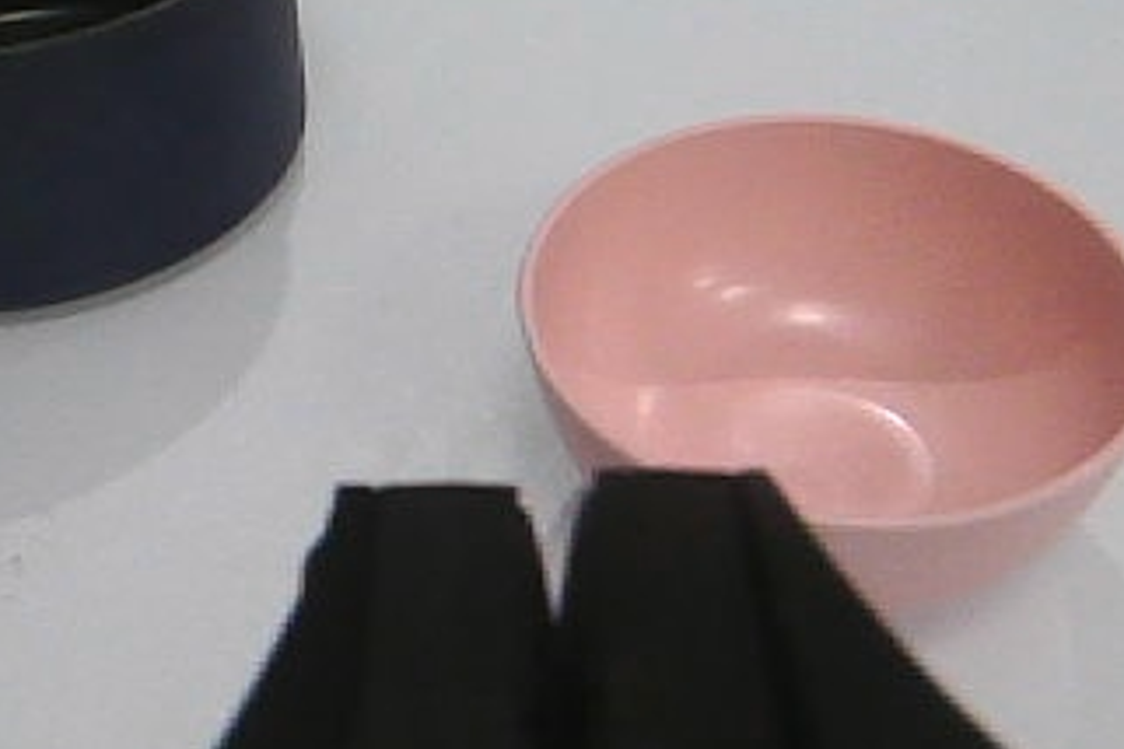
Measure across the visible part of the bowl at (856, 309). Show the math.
Physical span: about 13.5 cm
Edges: (563, 202), (1115, 468)
Span in pixels = sqrt((1115 - 563)^2 + (468 - 202)^2) = 613 px
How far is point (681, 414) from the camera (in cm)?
40.5
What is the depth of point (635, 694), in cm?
8.5
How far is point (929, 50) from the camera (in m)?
0.556
